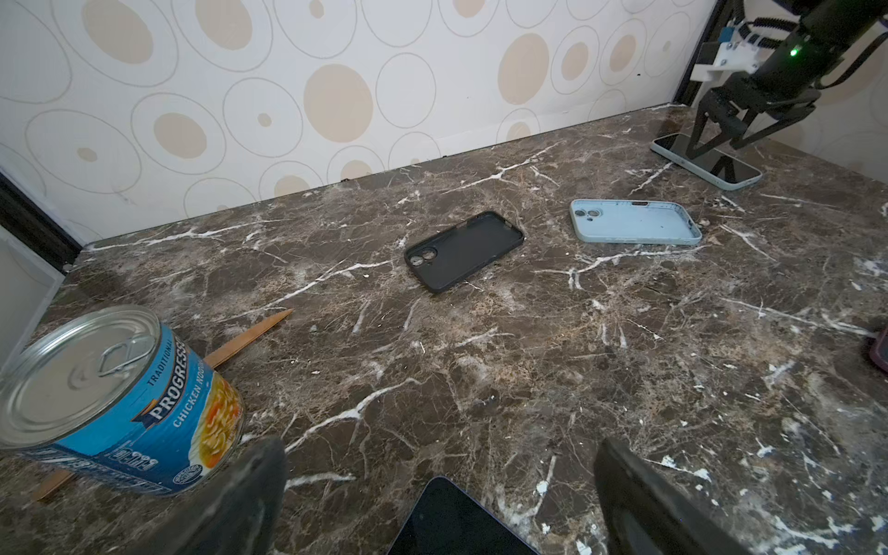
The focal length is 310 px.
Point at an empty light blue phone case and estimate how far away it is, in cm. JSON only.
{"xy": [634, 222], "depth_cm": 41.5}
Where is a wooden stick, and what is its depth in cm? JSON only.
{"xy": [250, 339], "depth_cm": 31.9}
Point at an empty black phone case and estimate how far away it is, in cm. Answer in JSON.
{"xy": [464, 250], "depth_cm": 39.3}
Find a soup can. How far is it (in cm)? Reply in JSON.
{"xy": [120, 403], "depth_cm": 17.2}
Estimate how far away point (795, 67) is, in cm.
36.4
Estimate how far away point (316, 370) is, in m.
0.297
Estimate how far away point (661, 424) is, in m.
0.252
